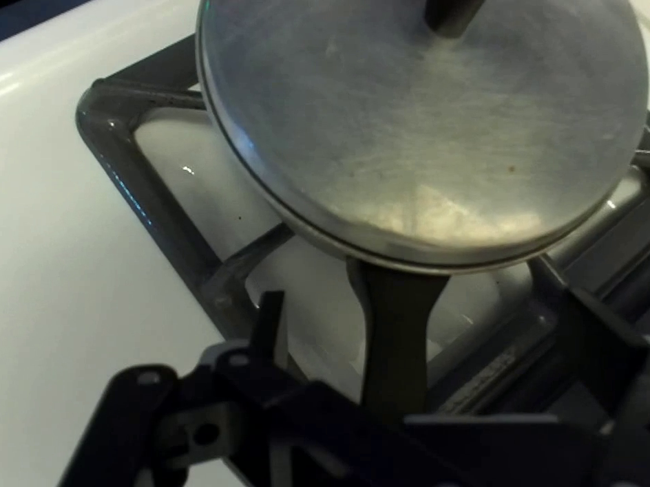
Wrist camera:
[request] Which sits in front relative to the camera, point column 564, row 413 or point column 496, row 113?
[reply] point column 496, row 113
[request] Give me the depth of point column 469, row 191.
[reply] 15.6 cm
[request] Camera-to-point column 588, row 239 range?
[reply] 26.4 cm
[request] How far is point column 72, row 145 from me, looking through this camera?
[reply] 24.2 cm
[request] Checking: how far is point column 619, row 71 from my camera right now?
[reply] 17.3 cm
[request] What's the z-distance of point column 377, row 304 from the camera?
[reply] 16.3 cm
